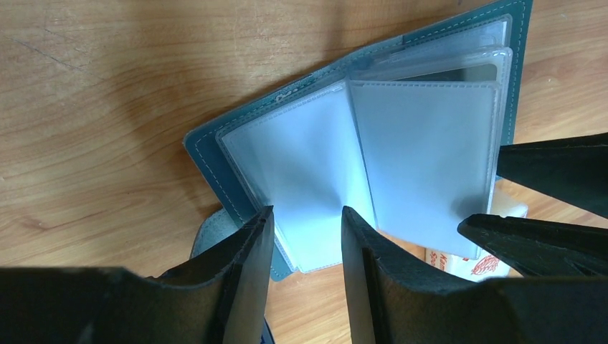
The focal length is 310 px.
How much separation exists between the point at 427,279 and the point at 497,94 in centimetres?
7.0

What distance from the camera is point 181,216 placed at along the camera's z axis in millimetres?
138

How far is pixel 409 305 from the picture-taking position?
0.05m

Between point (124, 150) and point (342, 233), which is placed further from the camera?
point (342, 233)

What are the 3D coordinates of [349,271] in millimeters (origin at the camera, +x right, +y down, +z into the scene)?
(15, 36, 115)

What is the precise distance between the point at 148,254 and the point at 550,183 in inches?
7.24

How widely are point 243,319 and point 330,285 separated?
0.14 metres

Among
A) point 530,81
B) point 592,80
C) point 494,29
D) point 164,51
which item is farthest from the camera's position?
point 592,80

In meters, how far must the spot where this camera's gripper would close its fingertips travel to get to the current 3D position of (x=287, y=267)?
0.04

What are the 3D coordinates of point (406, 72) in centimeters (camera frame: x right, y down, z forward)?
(3.6, -3.9, 11.6)

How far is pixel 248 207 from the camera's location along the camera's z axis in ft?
0.46

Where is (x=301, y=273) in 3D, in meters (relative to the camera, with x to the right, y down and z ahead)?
(-0.005, 0.061, 0.193)

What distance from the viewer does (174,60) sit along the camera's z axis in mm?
107

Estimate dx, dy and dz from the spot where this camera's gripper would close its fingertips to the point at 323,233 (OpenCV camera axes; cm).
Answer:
(0.8, 1.3, 1.2)

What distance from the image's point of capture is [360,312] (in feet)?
0.30

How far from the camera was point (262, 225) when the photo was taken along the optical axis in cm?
11.2

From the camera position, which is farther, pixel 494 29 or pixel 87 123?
pixel 494 29

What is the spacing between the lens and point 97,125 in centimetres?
10.7

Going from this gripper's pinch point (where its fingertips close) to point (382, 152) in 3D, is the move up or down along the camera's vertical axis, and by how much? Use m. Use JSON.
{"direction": "up", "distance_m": 0.028}

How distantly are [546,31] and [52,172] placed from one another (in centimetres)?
25.2

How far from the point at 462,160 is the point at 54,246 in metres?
0.16

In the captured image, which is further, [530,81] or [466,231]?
[530,81]

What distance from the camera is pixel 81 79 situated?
99mm

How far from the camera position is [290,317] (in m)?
0.21

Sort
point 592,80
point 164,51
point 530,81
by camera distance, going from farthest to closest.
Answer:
point 592,80 > point 530,81 > point 164,51

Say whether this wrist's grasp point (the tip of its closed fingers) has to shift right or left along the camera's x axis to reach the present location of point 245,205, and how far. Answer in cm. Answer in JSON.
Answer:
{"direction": "left", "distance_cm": 2.7}

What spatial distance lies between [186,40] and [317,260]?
12.3 centimetres
